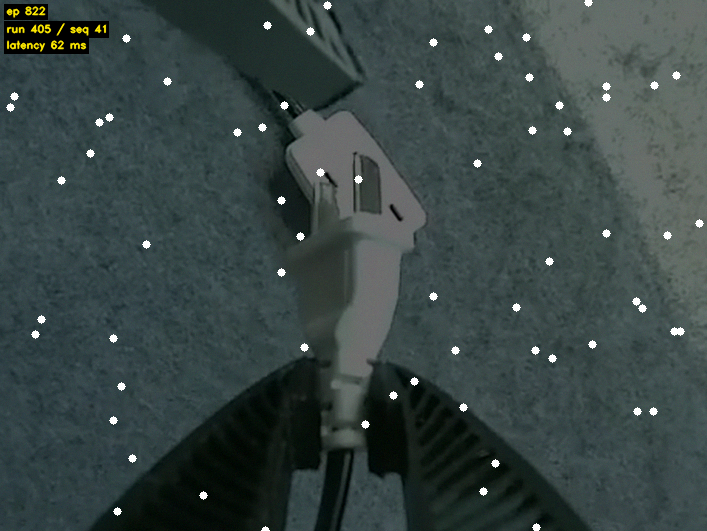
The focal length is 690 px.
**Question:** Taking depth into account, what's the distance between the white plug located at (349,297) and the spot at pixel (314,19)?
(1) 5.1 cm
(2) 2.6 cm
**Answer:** (1)

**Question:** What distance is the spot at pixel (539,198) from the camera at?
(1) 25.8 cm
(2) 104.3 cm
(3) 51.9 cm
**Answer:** (1)

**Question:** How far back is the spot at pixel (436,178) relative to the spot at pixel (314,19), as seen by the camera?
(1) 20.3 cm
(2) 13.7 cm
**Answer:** (2)

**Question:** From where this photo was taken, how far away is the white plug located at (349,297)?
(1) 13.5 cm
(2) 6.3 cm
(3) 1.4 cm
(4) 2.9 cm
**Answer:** (1)

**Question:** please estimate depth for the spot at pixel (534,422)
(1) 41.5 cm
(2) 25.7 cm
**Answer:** (2)

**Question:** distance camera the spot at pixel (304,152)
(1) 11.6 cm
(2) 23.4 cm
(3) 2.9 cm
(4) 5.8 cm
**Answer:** (2)

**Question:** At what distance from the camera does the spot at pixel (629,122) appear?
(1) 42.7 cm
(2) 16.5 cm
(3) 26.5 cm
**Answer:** (3)

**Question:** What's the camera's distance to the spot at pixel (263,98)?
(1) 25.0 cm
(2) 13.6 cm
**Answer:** (1)

